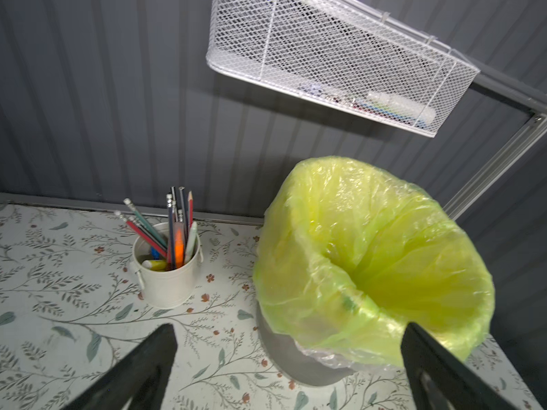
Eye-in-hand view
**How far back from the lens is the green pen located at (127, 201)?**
About 33.4 centimetres.

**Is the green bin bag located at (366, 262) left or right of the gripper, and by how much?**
14.2 centimetres right.

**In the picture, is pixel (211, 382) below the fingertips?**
Yes.

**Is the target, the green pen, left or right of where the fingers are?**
Left.

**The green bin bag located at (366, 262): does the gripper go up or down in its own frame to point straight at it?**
Down.

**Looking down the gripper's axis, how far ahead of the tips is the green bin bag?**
About 26.2 centimetres.

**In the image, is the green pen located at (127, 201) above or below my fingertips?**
Above.

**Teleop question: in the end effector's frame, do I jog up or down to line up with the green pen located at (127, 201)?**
Down.

